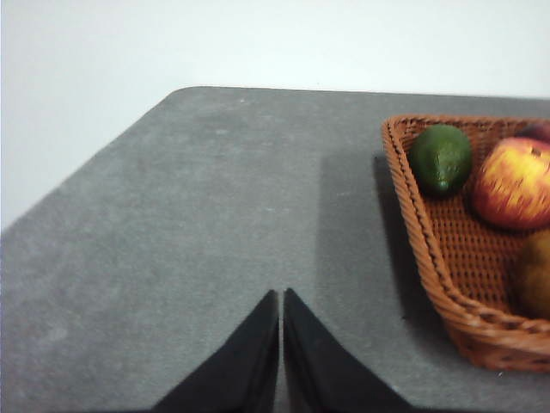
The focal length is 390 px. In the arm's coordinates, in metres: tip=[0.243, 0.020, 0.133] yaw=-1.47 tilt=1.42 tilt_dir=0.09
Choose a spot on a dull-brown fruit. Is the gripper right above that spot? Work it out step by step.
Dull-brown fruit: pixel (534, 274)
Going straight down, the gripper lands: below the picture
Gap right in the picture ~ 0.153 m
Gap up in the picture ~ 0.095 m
Picture right, in the arm's axes = (cos(yaw), sin(yaw)) = (cos(-1.47), sin(-1.47)) = (0.101, -0.995)
Picture up, in the arm's axes = (-sin(yaw), cos(yaw)) = (0.995, 0.101)
Move = gap right * picture right + gap up * picture up = 0.153 * (0.101, -0.995) + 0.095 * (0.995, 0.101) = (0.110, -0.143) m
Target = tip + move = (0.243, 0.020) + (0.110, -0.143) = (0.353, -0.123) m
Distance to move = sqrt(0.110**2 + (-0.143)**2) = 0.180 m
Lined up (within 0.02 m)? 0.180 >= 0.02, so no
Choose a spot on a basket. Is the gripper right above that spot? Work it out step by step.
Basket: pixel (430, 249)
Going straight down, the gripper lands: below the picture
Gap right in the picture ~ 0.087 m
Gap up in the picture ~ 0.096 m
Picture right, in the arm's axes = (cos(yaw), sin(yaw)) = (cos(-1.47), sin(-1.47)) = (0.101, -0.995)
Picture up, in the arm's axes = (-sin(yaw), cos(yaw)) = (0.995, 0.101)
Move = gap right * picture right + gap up * picture up = 0.087 * (0.101, -0.995) + 0.096 * (0.995, 0.101) = (0.104, -0.077) m
Target = tip + move = (0.243, 0.020) + (0.104, -0.077) = (0.347, -0.057) m
Distance to move = sqrt(0.104**2 + (-0.077)**2) = 0.129 m
Lined up (within 0.02 m)? 0.129 >= 0.02, so no
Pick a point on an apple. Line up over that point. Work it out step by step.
Apple: pixel (515, 182)
Going straight down, the gripper lands: below the picture
Gap right in the picture ~ 0.177 m
Gap up in the picture ~ 0.175 m
Picture right, in the arm's axes = (cos(yaw), sin(yaw)) = (cos(-1.47), sin(-1.47)) = (0.101, -0.995)
Picture up, in the arm's axes = (-sin(yaw), cos(yaw)) = (0.995, 0.101)
Move = gap right * picture right + gap up * picture up = 0.177 * (0.101, -0.995) + 0.175 * (0.995, 0.101) = (0.192, -0.158) m
Target = tip + move = (0.243, 0.020) + (0.192, -0.158) = (0.435, -0.138) m
Distance to move = sqrt(0.192**2 + (-0.158)**2) = 0.249 m
Lined up before the move (within 0.02 m)? 0.249 >= 0.02, so no
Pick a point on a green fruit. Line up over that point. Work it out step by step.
Green fruit: pixel (440, 158)
Going straight down, the gripper lands: below the picture
Gap right in the picture ~ 0.141 m
Gap up in the picture ~ 0.232 m
Picture right, in the arm's axes = (cos(yaw), sin(yaw)) = (cos(-1.47), sin(-1.47)) = (0.101, -0.995)
Picture up, in the arm's axes = (-sin(yaw), cos(yaw)) = (0.995, 0.101)
Move = gap right * picture right + gap up * picture up = 0.141 * (0.101, -0.995) + 0.232 * (0.995, 0.101) = (0.245, -0.117) m
Target = tip + move = (0.243, 0.020) + (0.245, -0.117) = (0.488, -0.097) m
Distance to move = sqrt(0.245**2 + (-0.117)**2) = 0.272 m
Lined up before the move (within 0.02 m)? 0.272 >= 0.02, so no
